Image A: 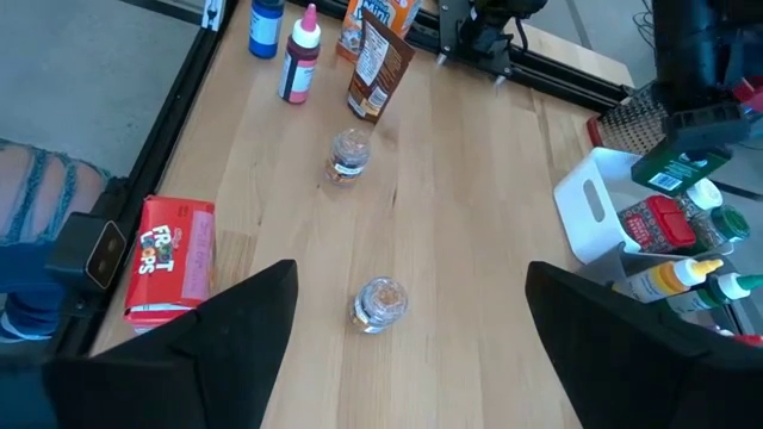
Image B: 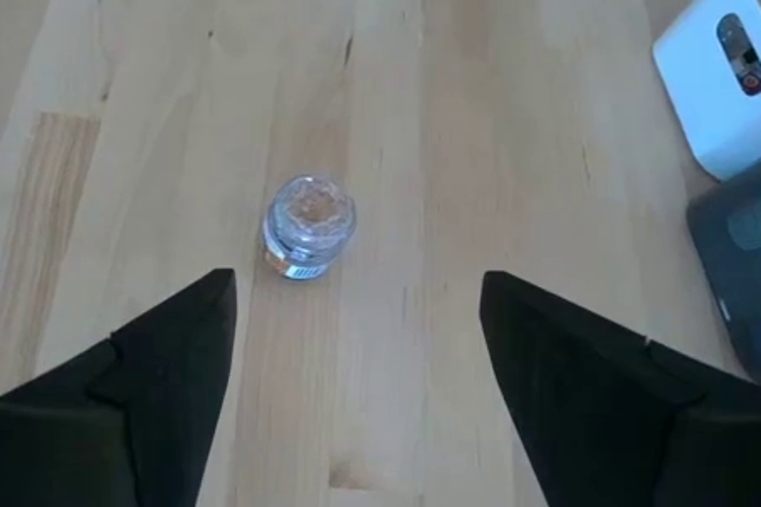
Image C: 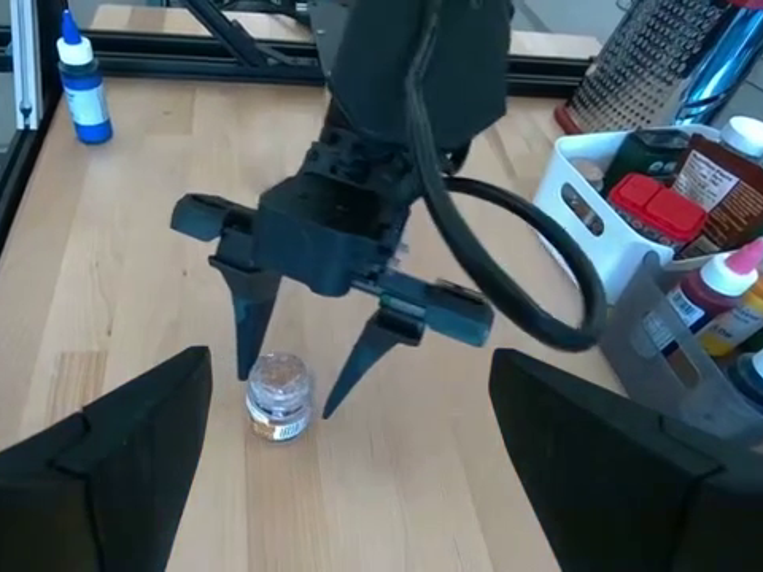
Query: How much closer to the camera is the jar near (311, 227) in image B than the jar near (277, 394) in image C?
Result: 5.4 centimeters
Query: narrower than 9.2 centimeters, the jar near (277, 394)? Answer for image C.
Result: yes
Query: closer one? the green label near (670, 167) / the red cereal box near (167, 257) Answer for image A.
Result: the red cereal box
